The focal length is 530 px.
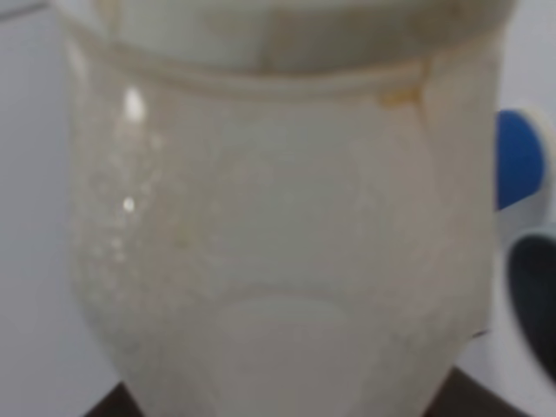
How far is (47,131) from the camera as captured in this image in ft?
1.147

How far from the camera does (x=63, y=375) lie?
13.46 inches

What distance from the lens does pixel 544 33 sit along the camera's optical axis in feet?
0.929

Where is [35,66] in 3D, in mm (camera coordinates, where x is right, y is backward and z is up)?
(-160, -352, 91)

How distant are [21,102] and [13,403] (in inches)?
7.71

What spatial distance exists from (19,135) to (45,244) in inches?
2.93

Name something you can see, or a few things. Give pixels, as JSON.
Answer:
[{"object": "blue sleeve", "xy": [519, 161]}, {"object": "bottle", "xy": [269, 234]}]

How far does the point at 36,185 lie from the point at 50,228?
0.030 meters

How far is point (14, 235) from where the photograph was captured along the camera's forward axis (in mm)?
349

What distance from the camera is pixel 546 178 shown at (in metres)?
0.308

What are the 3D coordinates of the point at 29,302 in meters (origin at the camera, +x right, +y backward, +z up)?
(-0.160, -0.346, -0.063)

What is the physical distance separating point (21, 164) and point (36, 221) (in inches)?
1.52

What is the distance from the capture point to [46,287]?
1.132 ft

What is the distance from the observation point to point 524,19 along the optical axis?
29.6 cm

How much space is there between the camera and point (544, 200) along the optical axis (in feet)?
1.022
